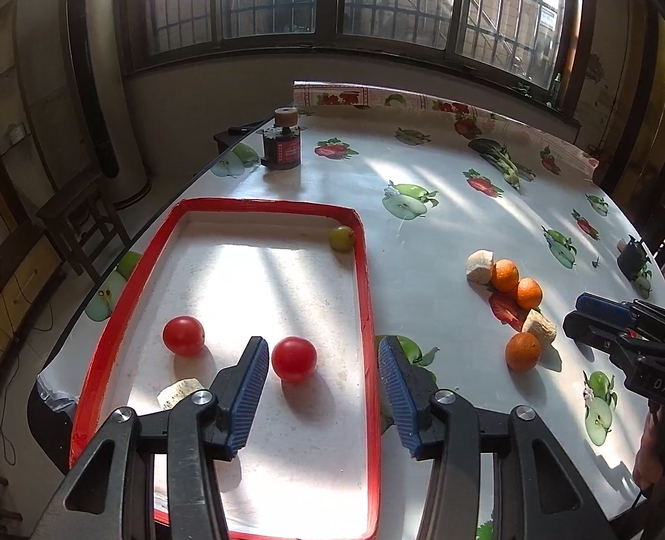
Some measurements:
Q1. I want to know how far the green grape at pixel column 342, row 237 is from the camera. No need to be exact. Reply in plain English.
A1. The range from the camera to the green grape at pixel column 342, row 237 is 28 centimetres.

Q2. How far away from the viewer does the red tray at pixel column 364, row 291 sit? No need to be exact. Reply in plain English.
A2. The red tray at pixel column 364, row 291 lies at roughly 23 centimetres from the camera.

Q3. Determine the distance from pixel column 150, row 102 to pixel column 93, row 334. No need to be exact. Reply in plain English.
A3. distance from pixel column 150, row 102 to pixel column 93, row 334 is roughly 190 centimetres

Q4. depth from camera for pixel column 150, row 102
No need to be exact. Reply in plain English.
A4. The distance from the camera to pixel column 150, row 102 is 134 centimetres.

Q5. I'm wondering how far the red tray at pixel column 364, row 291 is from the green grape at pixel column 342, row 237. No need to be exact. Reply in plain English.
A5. The red tray at pixel column 364, row 291 lies at a distance from the green grape at pixel column 342, row 237 of about 7 centimetres.

